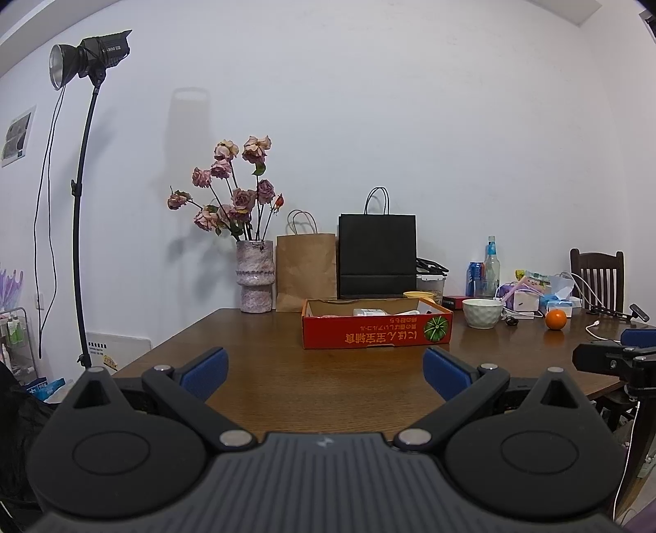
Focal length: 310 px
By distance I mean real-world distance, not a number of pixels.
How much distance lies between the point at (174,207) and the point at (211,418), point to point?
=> 101.4 cm
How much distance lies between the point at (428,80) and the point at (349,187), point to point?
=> 60.0 cm
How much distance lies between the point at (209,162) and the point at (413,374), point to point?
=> 103.5 cm
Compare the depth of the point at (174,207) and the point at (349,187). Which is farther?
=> the point at (349,187)
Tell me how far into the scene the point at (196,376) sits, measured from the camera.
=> 10.8 cm
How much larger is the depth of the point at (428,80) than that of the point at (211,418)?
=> 98.4 cm
